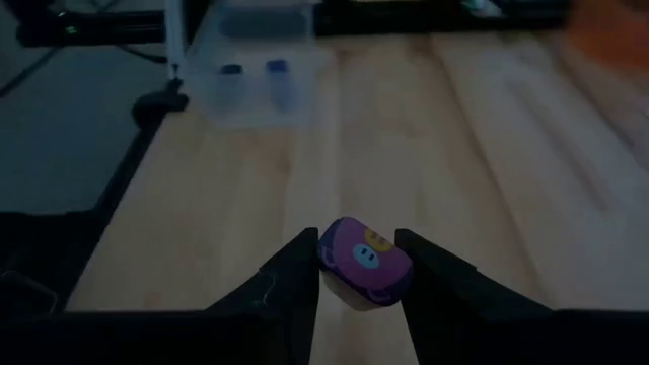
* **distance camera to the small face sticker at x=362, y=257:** 3 inches
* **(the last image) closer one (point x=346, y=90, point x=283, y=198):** point x=283, y=198
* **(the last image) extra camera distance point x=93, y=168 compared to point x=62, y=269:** 3 inches
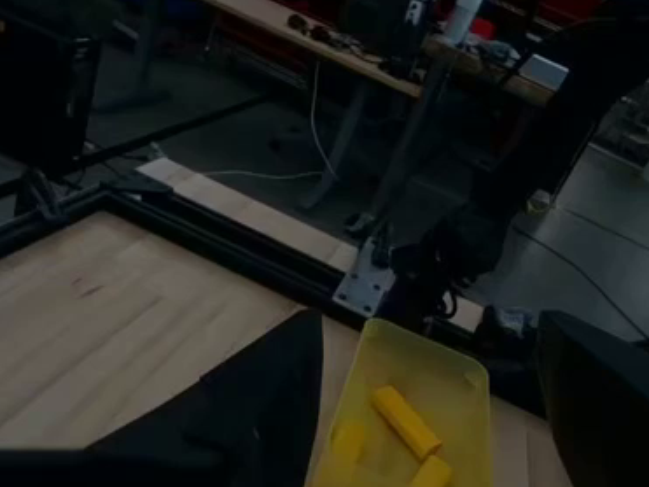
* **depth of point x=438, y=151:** 111 inches
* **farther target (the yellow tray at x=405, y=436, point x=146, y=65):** point x=146, y=65
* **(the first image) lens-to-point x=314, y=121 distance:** 14 inches
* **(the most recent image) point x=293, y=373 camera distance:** 3 inches
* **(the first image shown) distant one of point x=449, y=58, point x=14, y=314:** point x=449, y=58
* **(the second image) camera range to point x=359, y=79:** 108 inches
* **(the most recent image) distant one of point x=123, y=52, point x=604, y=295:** point x=123, y=52
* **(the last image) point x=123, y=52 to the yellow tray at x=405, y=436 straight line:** 152 inches
